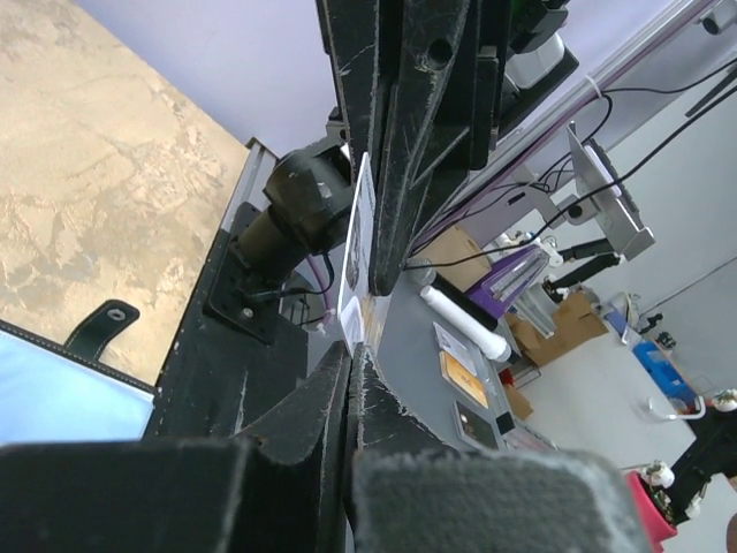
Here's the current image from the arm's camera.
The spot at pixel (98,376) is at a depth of 0.267m.
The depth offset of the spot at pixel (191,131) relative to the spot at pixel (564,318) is -2.116m.
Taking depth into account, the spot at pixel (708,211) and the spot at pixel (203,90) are 2.813m apart.
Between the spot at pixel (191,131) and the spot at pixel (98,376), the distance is 0.389m.
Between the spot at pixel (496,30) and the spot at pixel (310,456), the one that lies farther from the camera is the spot at pixel (496,30).
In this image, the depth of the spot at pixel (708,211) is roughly 2.489m.
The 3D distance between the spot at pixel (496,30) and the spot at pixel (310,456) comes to 0.172m.
